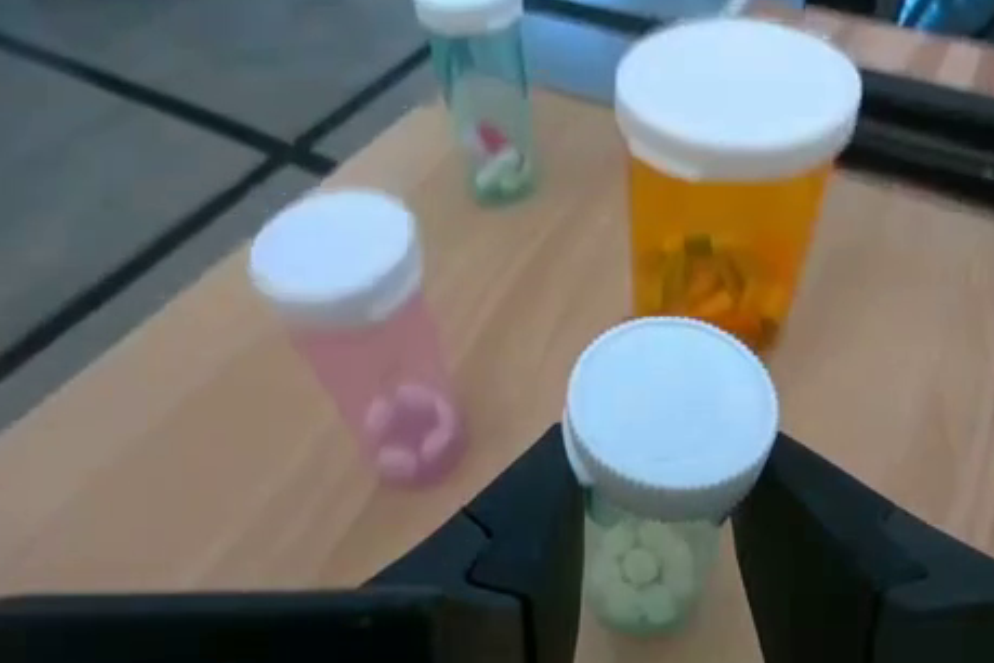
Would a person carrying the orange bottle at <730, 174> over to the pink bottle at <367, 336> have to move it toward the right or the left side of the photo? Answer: left
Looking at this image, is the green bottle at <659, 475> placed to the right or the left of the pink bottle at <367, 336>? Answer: right
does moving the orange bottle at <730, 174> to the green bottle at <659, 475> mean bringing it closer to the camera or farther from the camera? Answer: closer
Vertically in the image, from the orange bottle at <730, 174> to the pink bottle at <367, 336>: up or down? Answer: down
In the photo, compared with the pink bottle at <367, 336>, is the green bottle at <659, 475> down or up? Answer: down
